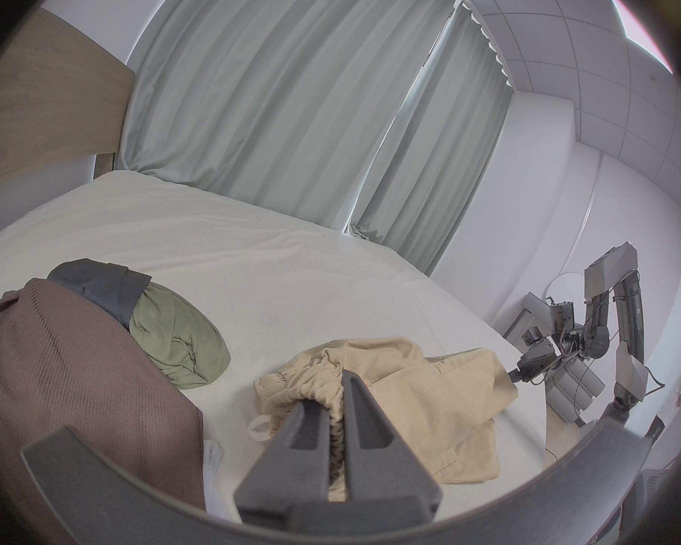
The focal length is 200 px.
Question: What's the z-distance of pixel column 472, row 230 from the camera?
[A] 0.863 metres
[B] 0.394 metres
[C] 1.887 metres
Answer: C

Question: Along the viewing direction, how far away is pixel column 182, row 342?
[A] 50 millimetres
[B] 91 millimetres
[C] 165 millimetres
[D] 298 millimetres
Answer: C

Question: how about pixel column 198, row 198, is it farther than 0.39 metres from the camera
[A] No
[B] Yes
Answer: B

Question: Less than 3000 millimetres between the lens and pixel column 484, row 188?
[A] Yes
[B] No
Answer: A

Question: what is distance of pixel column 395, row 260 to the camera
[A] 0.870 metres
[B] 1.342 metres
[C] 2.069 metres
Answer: B

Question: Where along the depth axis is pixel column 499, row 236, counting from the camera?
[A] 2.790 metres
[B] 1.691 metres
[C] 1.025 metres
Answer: B

